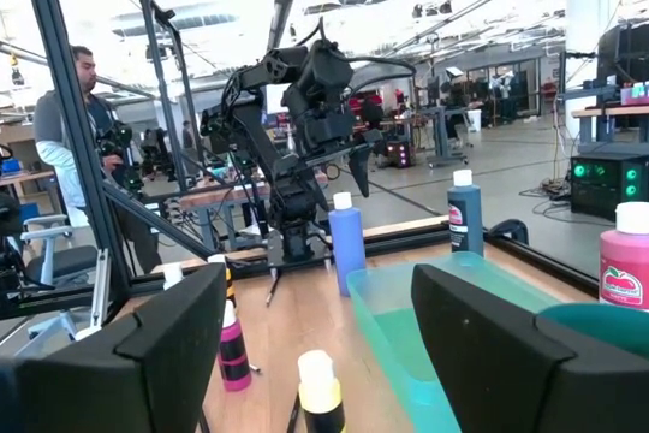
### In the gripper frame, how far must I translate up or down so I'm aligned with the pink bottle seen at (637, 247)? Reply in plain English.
The gripper's vertical error to the pink bottle seen at (637, 247), expressed in its own frame, is 3.4 in down.

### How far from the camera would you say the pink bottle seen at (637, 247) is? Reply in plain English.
The z-distance from the camera to the pink bottle seen at (637, 247) is 12.9 in.

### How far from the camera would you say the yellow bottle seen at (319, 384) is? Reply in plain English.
The z-distance from the camera to the yellow bottle seen at (319, 384) is 11.8 in.

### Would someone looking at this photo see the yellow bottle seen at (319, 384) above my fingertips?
No.

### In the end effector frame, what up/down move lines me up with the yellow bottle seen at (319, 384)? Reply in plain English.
Looking through the wrist camera, the vertical separation between the gripper's forward line and the yellow bottle seen at (319, 384) is 6.8 in down.

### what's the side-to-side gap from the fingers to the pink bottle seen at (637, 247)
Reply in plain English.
The side offset from the fingertips to the pink bottle seen at (637, 247) works out to 11.3 in right.

